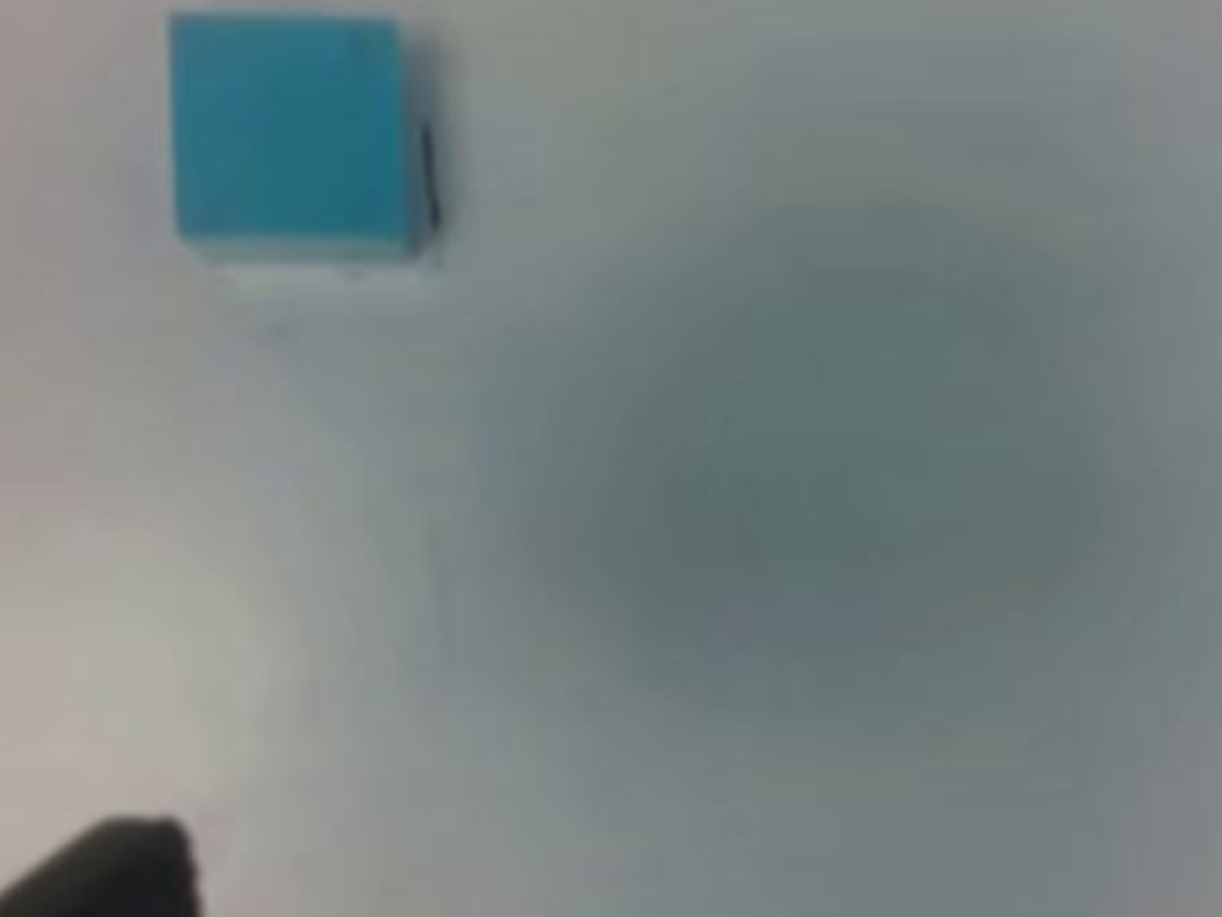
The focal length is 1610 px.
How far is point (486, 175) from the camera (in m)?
0.342
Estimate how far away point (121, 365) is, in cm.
32.8
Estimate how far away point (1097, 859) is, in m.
0.352
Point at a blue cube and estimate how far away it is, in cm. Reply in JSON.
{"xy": [290, 130], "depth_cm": 29.5}
